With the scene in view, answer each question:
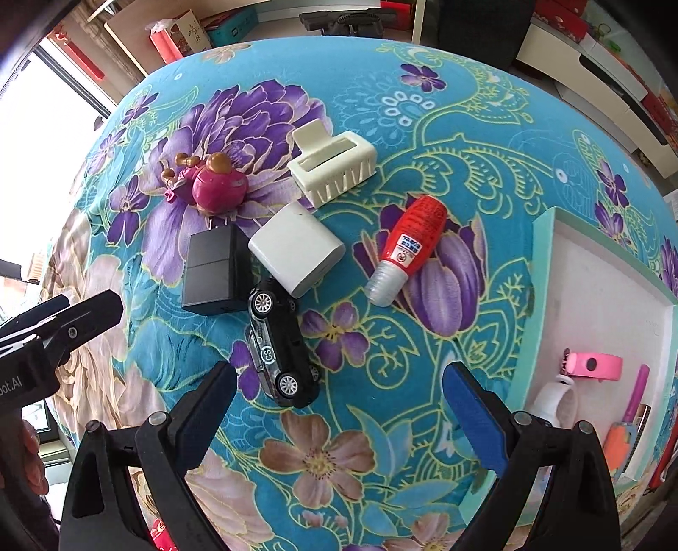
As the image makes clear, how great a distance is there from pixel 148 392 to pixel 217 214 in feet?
0.505

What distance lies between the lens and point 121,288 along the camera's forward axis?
17.3 cm

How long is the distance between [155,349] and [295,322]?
12.0cm

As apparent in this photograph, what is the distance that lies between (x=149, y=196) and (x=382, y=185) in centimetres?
20.7

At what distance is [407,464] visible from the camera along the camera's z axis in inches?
5.43

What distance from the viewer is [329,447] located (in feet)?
0.473

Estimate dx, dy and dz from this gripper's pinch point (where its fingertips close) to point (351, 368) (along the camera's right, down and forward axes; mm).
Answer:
(7, 10, 23)

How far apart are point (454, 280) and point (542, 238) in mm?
73

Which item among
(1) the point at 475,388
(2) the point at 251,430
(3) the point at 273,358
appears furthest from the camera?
(2) the point at 251,430

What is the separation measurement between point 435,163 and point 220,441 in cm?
25.3

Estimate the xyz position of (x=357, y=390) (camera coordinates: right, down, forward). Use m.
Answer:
(0.012, 0.060, 0.149)

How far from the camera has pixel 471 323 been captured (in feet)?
0.493

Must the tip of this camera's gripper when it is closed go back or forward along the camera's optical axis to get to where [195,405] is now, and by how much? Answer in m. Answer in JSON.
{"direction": "back", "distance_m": 0.053}

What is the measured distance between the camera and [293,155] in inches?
6.98

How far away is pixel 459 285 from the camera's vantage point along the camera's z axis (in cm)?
15.5

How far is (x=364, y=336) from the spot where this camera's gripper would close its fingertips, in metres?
0.031

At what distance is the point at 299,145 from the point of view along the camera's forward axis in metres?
0.152

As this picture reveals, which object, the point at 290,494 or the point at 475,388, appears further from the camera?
the point at 290,494

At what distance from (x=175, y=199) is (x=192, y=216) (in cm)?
3.2

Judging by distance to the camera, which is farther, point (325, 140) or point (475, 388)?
point (325, 140)

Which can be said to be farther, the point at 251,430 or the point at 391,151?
the point at 391,151

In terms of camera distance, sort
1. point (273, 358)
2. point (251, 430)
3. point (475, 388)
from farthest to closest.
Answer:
1. point (251, 430)
2. point (273, 358)
3. point (475, 388)

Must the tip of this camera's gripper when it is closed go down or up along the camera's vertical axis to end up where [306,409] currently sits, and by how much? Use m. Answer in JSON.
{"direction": "down", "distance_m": 0.037}

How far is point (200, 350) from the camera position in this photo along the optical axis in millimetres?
159

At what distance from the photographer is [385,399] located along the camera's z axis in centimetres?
14.7

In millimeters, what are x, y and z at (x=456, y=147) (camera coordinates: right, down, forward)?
(92, -112, 164)

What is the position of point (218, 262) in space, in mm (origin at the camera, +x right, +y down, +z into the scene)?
(-70, -17, 141)
